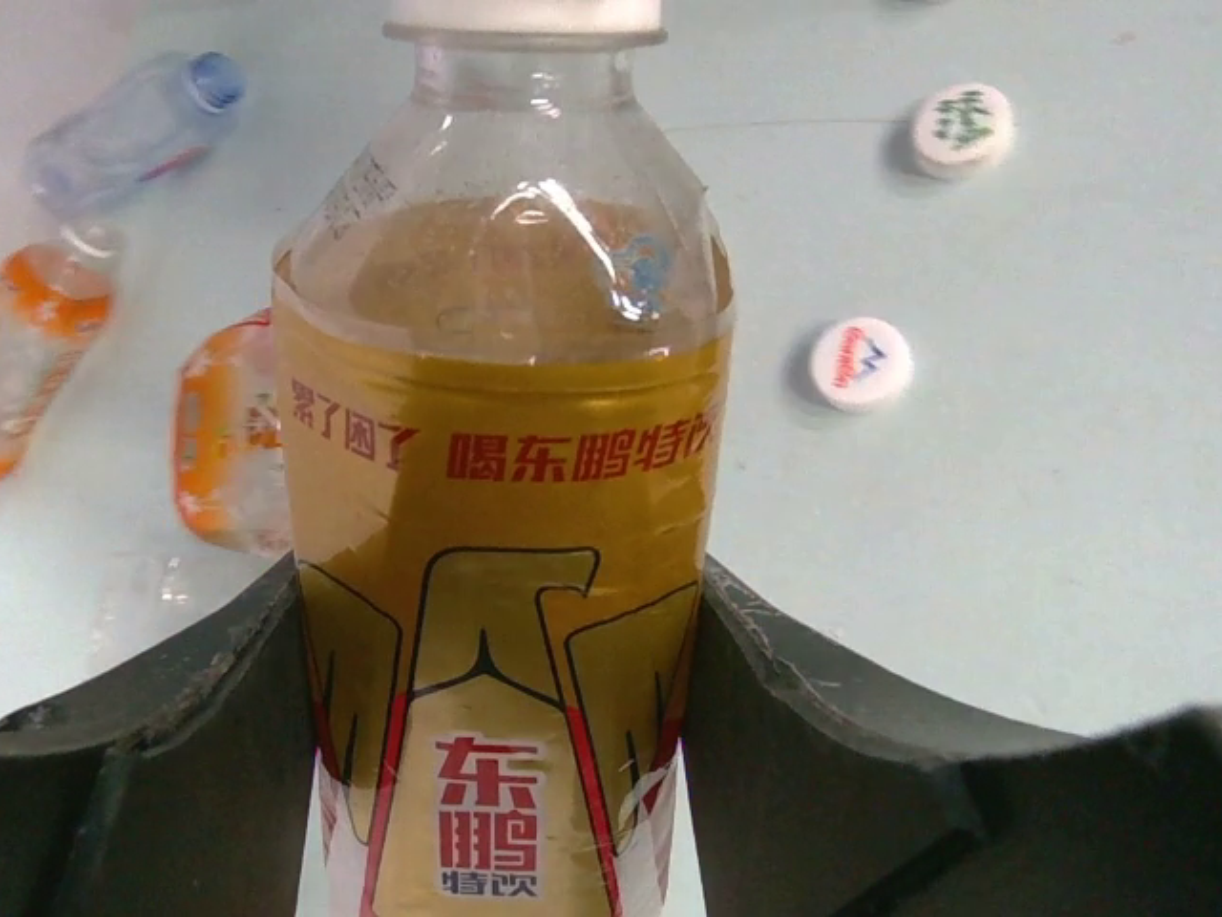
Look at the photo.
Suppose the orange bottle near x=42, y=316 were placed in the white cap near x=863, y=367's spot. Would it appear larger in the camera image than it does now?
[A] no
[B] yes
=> [B]
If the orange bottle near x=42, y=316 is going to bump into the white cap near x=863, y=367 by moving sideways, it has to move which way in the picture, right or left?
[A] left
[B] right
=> [B]
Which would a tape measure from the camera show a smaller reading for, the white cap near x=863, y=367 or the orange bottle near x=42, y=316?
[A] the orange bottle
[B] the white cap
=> [B]
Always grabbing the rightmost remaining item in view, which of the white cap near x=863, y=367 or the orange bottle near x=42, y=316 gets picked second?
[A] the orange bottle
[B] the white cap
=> [A]
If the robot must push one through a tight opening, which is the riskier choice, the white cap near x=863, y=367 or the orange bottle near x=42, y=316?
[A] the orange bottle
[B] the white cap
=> [A]
